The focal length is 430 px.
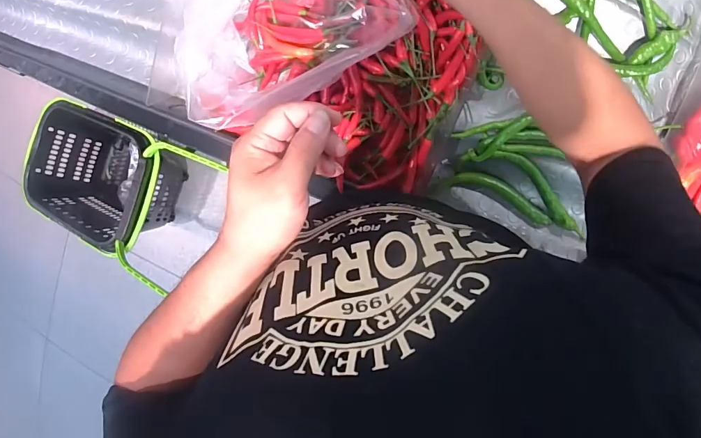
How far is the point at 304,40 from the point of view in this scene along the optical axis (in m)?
0.444

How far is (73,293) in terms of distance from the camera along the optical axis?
143.2 cm

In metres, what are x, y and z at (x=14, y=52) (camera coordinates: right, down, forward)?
(-0.682, -0.307, 0.618)

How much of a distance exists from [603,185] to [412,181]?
267mm

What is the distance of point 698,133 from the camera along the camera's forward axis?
412mm

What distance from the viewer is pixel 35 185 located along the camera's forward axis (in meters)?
1.116

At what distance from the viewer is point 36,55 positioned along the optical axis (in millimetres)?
611

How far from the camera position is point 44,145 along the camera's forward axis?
1119mm

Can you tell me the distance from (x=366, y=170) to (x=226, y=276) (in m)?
0.265

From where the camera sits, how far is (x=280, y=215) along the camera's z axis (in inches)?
12.18

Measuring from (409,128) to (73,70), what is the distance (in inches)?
23.29

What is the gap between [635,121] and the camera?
11.97 inches

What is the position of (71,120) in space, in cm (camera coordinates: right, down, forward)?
(-94.0, -30.0, 119.4)

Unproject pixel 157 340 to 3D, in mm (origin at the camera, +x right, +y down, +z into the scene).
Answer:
(-171, 114, 350)

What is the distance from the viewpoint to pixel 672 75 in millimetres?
442

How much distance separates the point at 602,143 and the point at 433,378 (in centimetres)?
24.9
